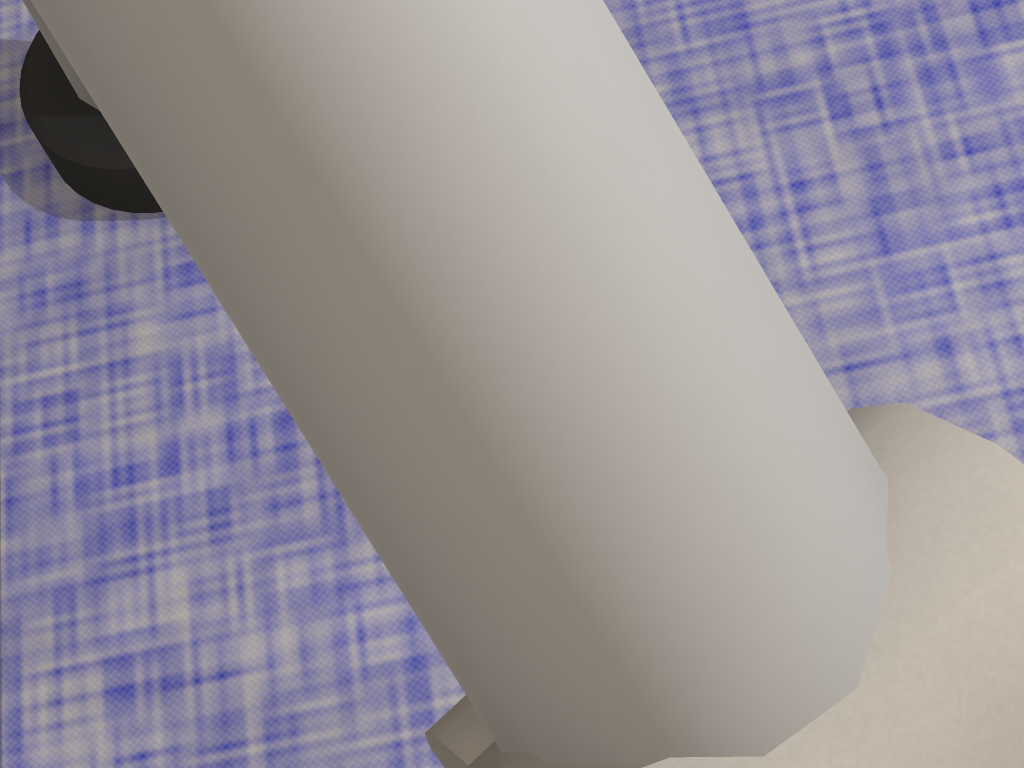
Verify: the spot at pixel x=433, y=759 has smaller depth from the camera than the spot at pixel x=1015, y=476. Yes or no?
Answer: No.
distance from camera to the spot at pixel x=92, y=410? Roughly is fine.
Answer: Roughly 30 inches.
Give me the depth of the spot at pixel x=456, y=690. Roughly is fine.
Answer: Around 27 inches.
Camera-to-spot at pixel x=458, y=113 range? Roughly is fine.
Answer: 9 inches, roughly.
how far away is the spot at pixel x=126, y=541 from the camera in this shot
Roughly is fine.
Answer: About 29 inches from the camera.
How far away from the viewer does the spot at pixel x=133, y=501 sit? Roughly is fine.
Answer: It's 30 inches away.
